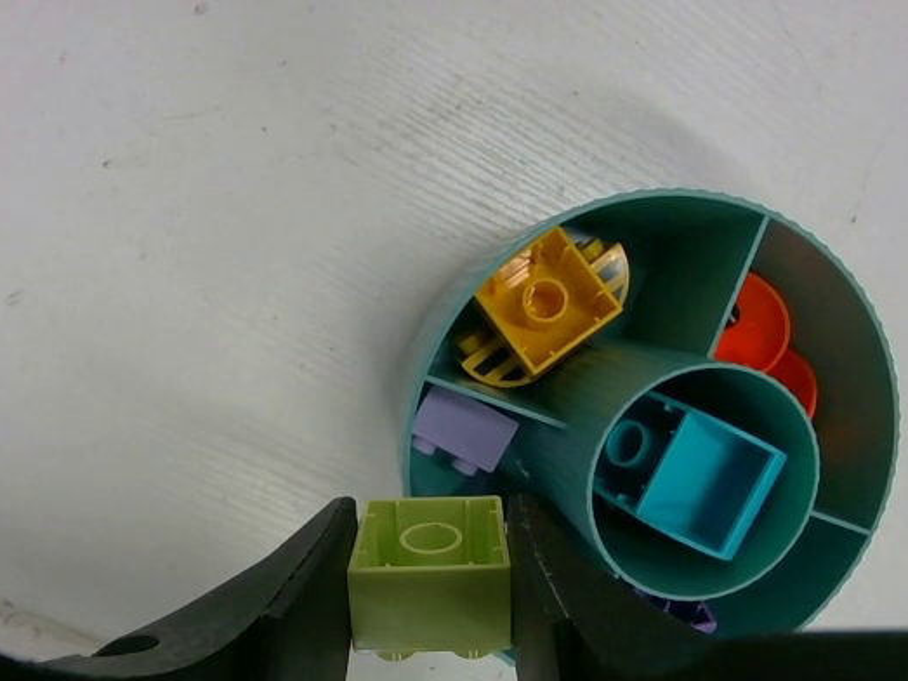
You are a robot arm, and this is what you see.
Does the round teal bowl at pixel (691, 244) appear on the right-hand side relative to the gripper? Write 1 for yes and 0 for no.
1
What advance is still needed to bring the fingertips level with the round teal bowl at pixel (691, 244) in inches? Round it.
Roughly 4 in.
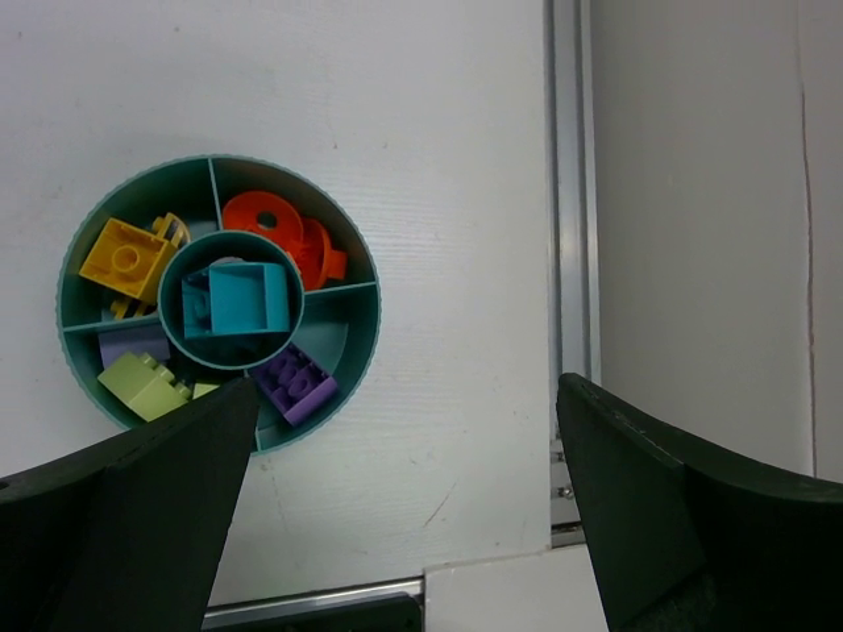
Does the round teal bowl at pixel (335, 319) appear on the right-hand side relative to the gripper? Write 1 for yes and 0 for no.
0
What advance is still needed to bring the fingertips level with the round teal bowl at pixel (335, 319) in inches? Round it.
Roughly 5 in.
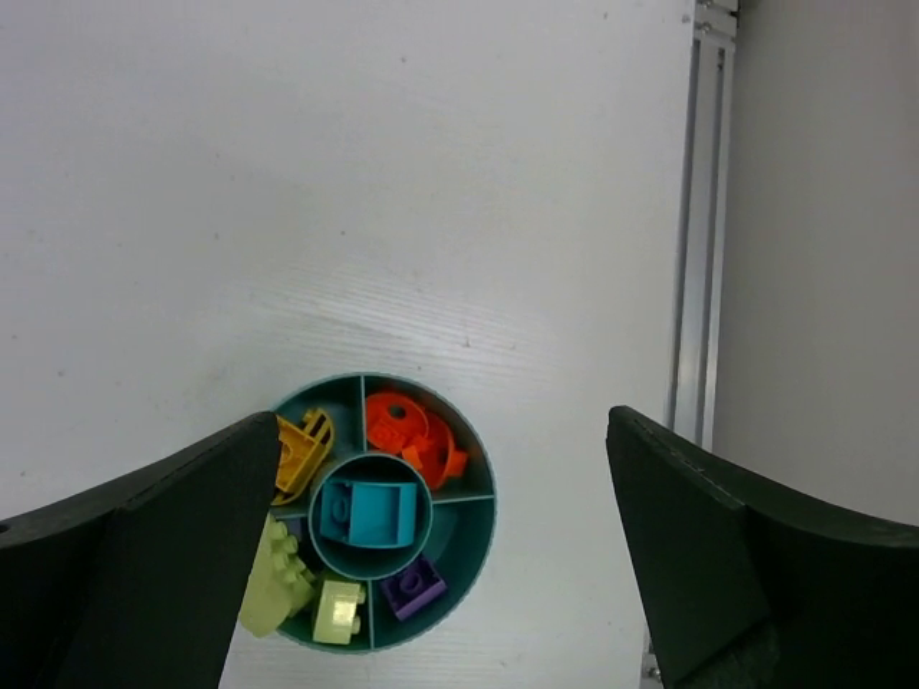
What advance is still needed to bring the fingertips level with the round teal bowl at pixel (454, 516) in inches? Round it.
Roughly 3 in.
